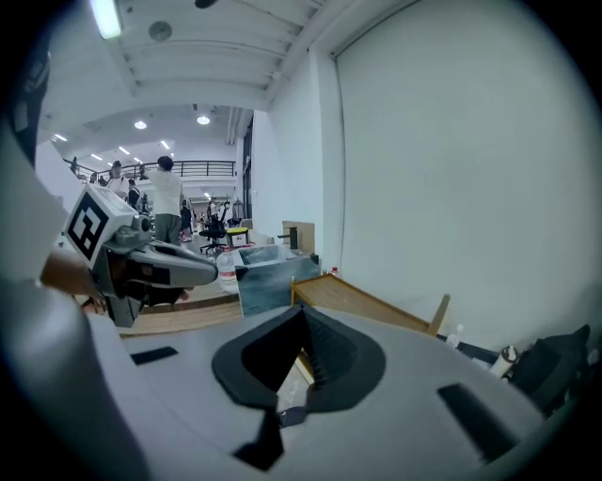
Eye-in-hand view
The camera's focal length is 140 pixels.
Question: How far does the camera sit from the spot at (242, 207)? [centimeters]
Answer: Approx. 544.3 centimeters.

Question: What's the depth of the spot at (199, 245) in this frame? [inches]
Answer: Approx. 141.7 inches.

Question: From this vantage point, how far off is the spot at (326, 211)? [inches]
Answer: Approx. 35.9 inches.

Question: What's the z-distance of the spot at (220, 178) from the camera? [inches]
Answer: Approx. 253.4 inches.

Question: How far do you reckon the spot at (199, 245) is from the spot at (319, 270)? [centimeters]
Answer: Approx. 406.6 centimeters.

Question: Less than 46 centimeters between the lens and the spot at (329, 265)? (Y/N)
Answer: N.

